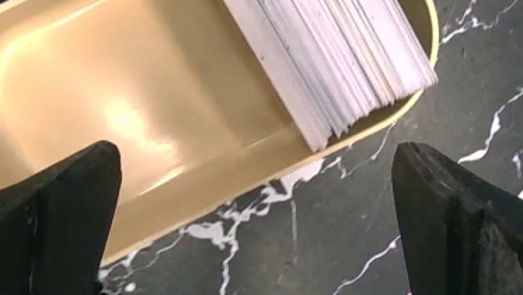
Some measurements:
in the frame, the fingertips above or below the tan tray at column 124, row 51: below
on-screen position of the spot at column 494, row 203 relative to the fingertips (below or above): below
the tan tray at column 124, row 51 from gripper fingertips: 11.1 cm
